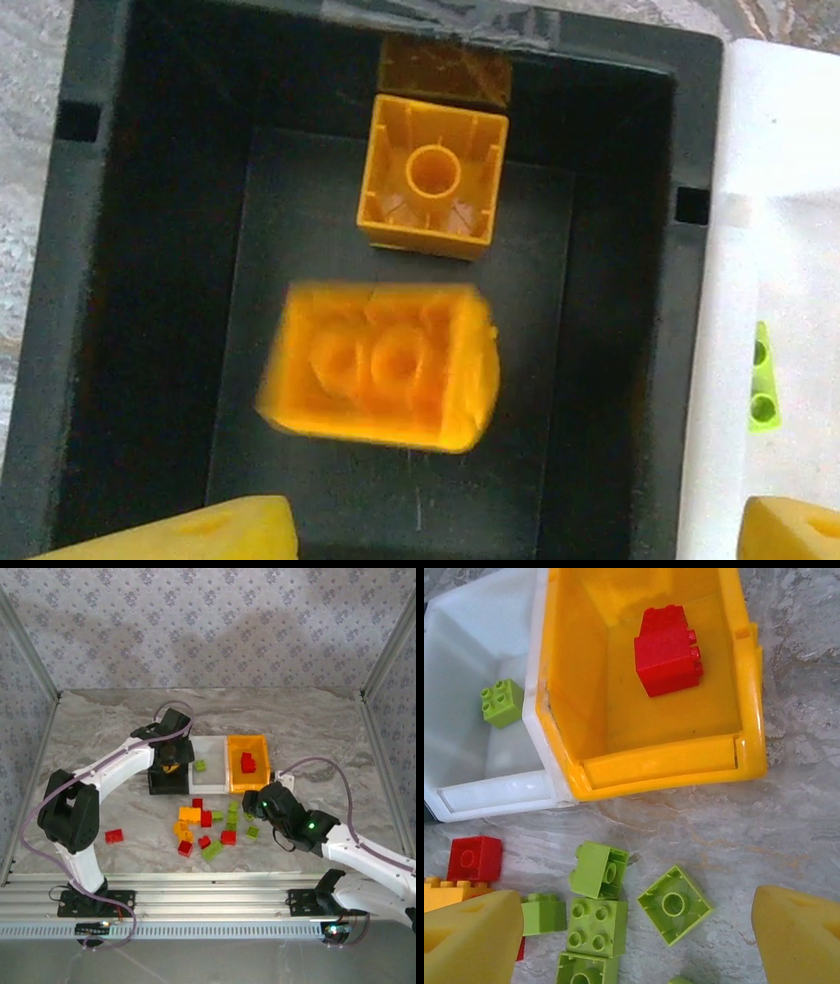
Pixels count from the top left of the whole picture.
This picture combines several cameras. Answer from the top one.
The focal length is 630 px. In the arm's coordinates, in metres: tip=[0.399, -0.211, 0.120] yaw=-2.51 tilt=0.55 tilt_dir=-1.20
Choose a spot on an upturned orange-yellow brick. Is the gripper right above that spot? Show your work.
Upturned orange-yellow brick: pixel (432, 174)
Going straight down, the gripper lands at: (465, 437)
Error right in the image ~ -0.012 m
Error up in the image ~ 0.070 m
Image right, in the arm's axes = (cos(yaw), sin(yaw)) = (cos(-2.51), sin(-2.51)) = (-0.807, -0.590)
Image up, in the arm's axes = (-sin(yaw), cos(yaw)) = (0.590, -0.807)
Move = error right * image right + error up * image up = -0.012 * (-0.807, -0.590) + 0.070 * (0.590, -0.807) = (0.051, -0.049) m
Goal = tip + move = (0.399, -0.211) + (0.051, -0.049) = (0.450, -0.260) m
Distance to move = sqrt(0.051**2 + (-0.049)**2) = 0.071 m
Lined up (within 0.02 m)? 0.071 >= 0.02, so no
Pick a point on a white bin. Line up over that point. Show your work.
White bin: pixel (821, 118)
Going straight down, the gripper lands at: (465, 437)
Error right in the image ~ 0.069 m
Error up in the image ~ 0.075 m
Image right, in the arm's axes = (cos(yaw), sin(yaw)) = (cos(-2.51), sin(-2.51)) = (-0.807, -0.590)
Image up, in the arm's axes = (-sin(yaw), cos(yaw)) = (0.590, -0.807)
Move = error right * image right + error up * image up = 0.069 * (-0.807, -0.590) + 0.075 * (0.590, -0.807) = (-0.011, -0.101) m
Goal = tip + move = (0.399, -0.211) + (-0.011, -0.101) = (0.388, -0.312) m
Distance to move = sqrt((-0.011)**2 + (-0.101)**2) = 0.102 m
Lined up before the move (within 0.02 m)? 0.102 >= 0.02, so no
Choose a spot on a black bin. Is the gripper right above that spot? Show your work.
Black bin: pixel (82, 311)
Going straight down, the gripper lands at: (465, 437)
Error right in the image ~ -0.072 m
Error up in the image ~ 0.033 m
Image right, in the arm's axes = (cos(yaw), sin(yaw)) = (cos(-2.51), sin(-2.51)) = (-0.807, -0.590)
Image up, in the arm's axes = (-sin(yaw), cos(yaw)) = (0.590, -0.807)
Move = error right * image right + error up * image up = -0.072 * (-0.807, -0.590) + 0.033 * (0.590, -0.807) = (0.078, 0.016) m
Goal = tip + move = (0.399, -0.211) + (0.078, 0.016) = (0.477, -0.195) m
Distance to move = sqrt(0.078**2 + 0.016**2) = 0.080 m
Lined up (within 0.02 m)? 0.080 >= 0.02, so no
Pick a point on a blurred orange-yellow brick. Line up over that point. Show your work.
Blurred orange-yellow brick: pixel (380, 368)
Going straight down, the gripper lands at: (465, 437)
Error right in the image ~ -0.024 m
Error up in the image ~ 0.023 m
Image right, in the arm's axes = (cos(yaw), sin(yaw)) = (cos(-2.51), sin(-2.51)) = (-0.807, -0.590)
Image up, in the arm's axes = (-sin(yaw), cos(yaw)) = (0.590, -0.807)
Move = error right * image right + error up * image up = -0.024 * (-0.807, -0.590) + 0.023 * (0.590, -0.807) = (0.033, -0.004) m
Goal = tip + move = (0.399, -0.211) + (0.033, -0.004) = (0.432, -0.215) m
Distance to move = sqrt(0.033**2 + (-0.004)**2) = 0.033 m
Lined up before the move (within 0.02 m)? 0.033 >= 0.02, so no
